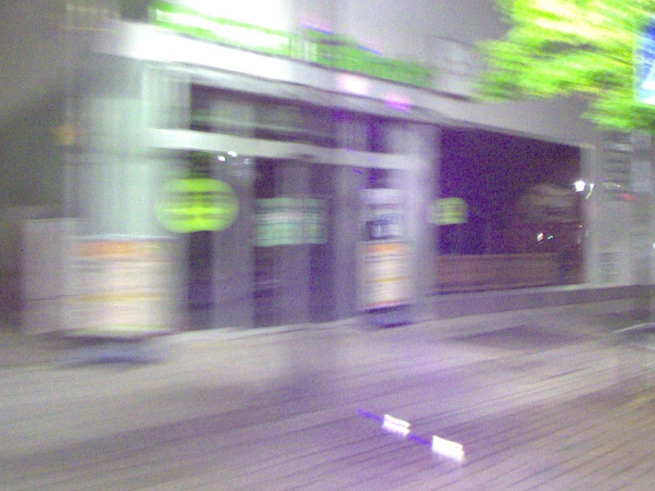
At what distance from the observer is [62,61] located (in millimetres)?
7954

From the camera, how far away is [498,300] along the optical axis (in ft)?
34.3

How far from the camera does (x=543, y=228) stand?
42.6 ft

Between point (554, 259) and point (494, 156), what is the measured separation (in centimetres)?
307

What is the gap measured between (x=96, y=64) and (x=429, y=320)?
543 centimetres

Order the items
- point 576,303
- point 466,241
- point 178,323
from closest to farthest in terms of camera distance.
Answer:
point 178,323 < point 576,303 < point 466,241

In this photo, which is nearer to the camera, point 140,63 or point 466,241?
point 140,63

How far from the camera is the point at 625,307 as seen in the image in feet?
36.1

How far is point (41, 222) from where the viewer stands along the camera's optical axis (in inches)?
284

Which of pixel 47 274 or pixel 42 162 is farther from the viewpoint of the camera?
pixel 42 162

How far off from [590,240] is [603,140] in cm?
196

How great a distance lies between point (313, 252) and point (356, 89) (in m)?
4.11

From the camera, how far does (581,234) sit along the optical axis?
40.4 ft

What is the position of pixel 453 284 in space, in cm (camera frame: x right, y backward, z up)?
(206, -1036, -62)

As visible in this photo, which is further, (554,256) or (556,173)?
(556,173)

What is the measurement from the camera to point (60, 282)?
727 centimetres

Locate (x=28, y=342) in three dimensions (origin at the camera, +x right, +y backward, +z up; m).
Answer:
(-3.00, -6.77, -0.94)

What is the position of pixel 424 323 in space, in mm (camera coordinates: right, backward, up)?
(1377, -9009, -1052)

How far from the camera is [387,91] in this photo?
8.91m

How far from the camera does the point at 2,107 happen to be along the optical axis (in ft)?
34.9

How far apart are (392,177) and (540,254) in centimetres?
363

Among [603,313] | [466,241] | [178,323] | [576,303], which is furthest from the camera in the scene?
[466,241]

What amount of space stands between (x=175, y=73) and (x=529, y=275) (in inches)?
280
